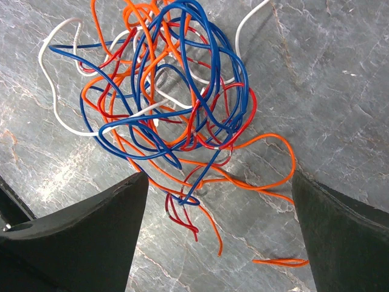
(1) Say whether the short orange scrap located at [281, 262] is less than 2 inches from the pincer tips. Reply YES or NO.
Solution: NO
